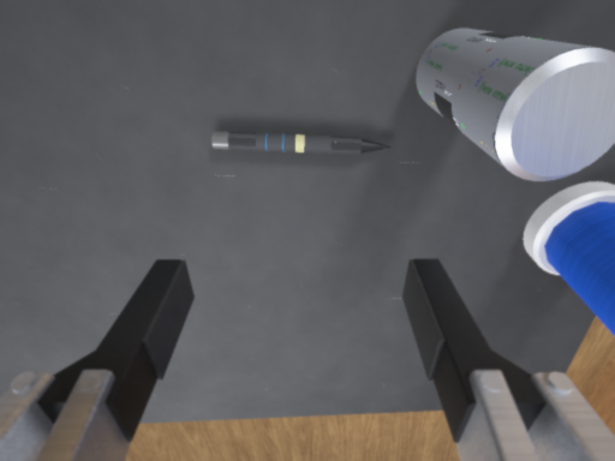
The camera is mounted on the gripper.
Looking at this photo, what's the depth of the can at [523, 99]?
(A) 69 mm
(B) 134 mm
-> B
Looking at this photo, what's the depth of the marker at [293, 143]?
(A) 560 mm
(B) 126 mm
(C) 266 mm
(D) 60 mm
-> C
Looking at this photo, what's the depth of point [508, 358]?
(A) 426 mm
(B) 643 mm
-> A
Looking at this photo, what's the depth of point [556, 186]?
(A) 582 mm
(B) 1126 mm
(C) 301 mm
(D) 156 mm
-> C
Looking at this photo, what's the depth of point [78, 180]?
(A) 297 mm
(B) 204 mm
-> A
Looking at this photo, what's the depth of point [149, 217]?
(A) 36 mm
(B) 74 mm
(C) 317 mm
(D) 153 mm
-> C
